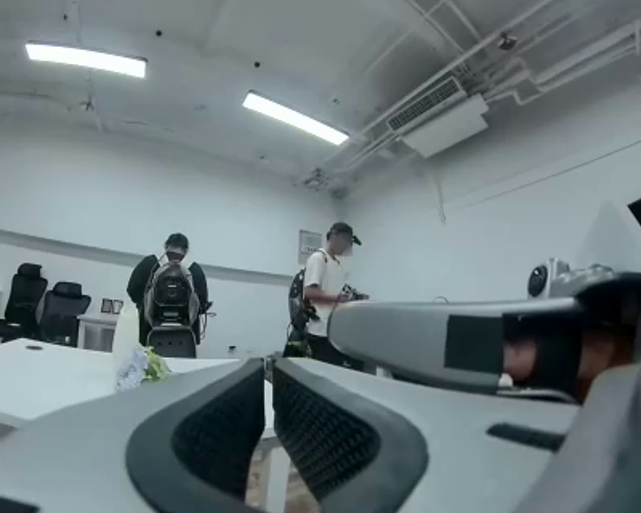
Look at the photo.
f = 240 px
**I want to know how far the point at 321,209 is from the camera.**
4067 millimetres

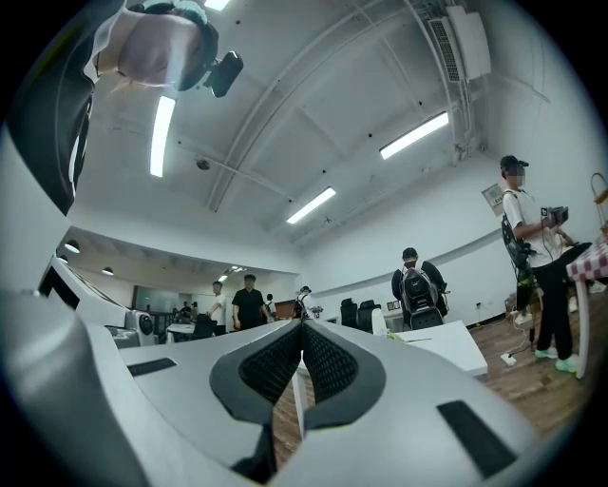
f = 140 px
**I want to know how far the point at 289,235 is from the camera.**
4453 millimetres

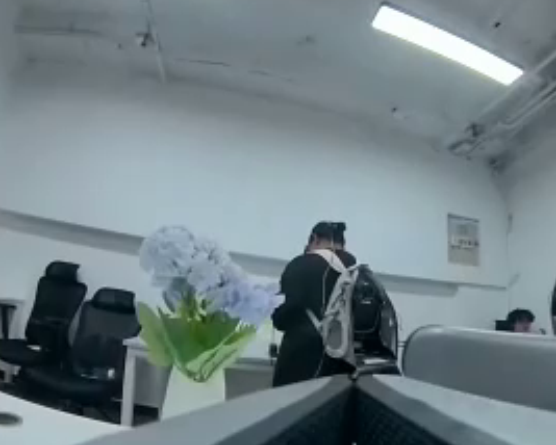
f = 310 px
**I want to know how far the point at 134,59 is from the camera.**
2873 millimetres

